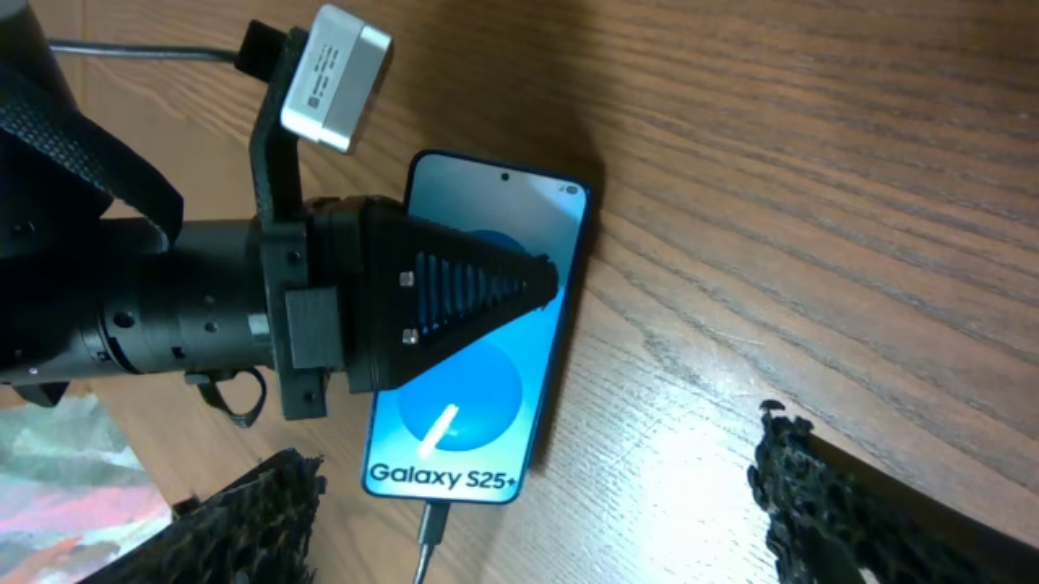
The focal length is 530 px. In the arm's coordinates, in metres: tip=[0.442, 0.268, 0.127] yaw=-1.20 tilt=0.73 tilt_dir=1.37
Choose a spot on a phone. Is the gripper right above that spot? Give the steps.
Phone: pixel (452, 430)
Spot straight below the gripper: (727, 367)
Error right in the picture ~ -0.105 m
Error up in the picture ~ -0.035 m
Picture right, in the arm's axes = (cos(yaw), sin(yaw)) = (cos(-1.20), sin(-1.20)) = (0.362, -0.932)
Picture up, in the arm's axes = (-sin(yaw), cos(yaw)) = (0.932, 0.362)
Move = error right * picture right + error up * picture up = -0.105 * (0.362, -0.932) + (-0.035) * (0.932, 0.362) = (-0.071, 0.085) m
New position = tip + move = (0.442, 0.268) + (-0.071, 0.085) = (0.371, 0.353) m
Length of the move = sqrt((-0.071)**2 + 0.085**2) = 0.111 m
Lined up (within 0.02 m)? 0.111 >= 0.02, so no
